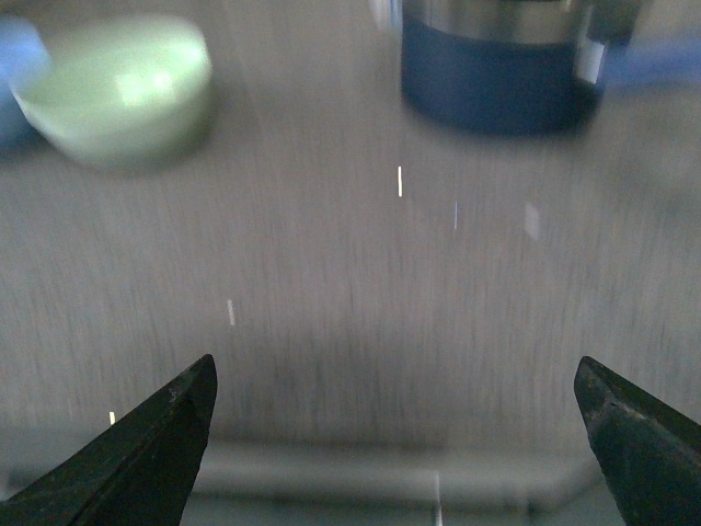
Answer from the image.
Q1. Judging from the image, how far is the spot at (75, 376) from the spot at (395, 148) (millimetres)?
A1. 254 millimetres

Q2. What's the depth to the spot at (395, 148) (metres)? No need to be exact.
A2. 0.33 metres

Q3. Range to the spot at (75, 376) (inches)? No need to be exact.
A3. 9 inches

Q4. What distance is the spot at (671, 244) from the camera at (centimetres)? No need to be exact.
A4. 26 centimetres

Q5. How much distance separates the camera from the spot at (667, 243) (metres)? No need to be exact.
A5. 0.26 metres

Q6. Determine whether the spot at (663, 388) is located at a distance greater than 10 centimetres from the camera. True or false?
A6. true

